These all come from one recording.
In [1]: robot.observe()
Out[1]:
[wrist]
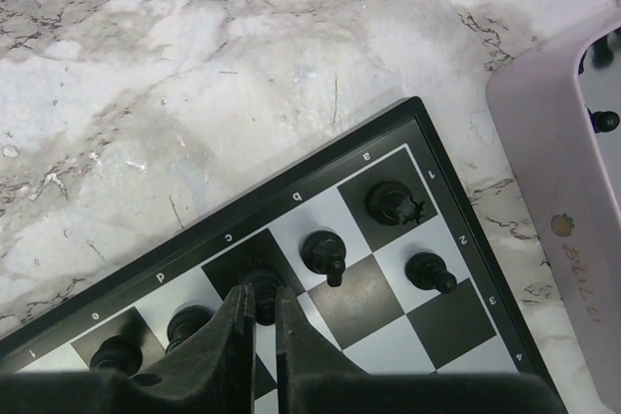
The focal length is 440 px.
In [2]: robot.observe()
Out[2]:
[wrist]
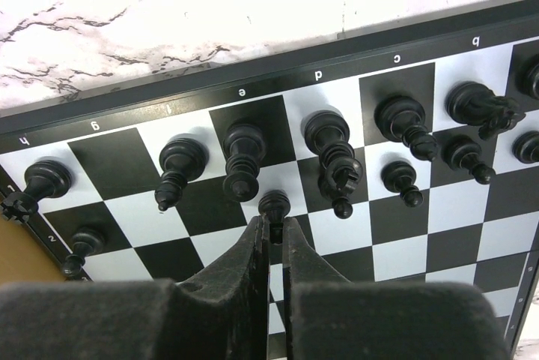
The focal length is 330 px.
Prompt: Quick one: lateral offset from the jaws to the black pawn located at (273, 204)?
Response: 0.2 cm to the left.

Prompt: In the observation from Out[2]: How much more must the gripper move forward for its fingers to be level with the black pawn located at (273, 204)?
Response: Approx. 1.1 cm.

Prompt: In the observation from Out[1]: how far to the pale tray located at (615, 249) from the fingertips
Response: Approx. 12.9 cm.

